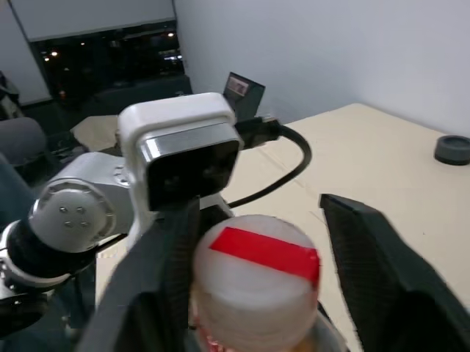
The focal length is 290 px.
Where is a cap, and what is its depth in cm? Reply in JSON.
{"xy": [253, 294], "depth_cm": 8.0}
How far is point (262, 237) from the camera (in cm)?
9.3
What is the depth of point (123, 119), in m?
0.11
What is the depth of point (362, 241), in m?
0.07
